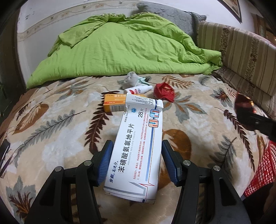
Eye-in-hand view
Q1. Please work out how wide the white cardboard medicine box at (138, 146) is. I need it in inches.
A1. About 2 inches.

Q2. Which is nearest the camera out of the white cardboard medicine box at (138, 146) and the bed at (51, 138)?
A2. The white cardboard medicine box.

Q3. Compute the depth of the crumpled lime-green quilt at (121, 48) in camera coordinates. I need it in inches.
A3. About 18 inches.

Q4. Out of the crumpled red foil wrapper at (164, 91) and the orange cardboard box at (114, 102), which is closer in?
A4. The orange cardboard box.

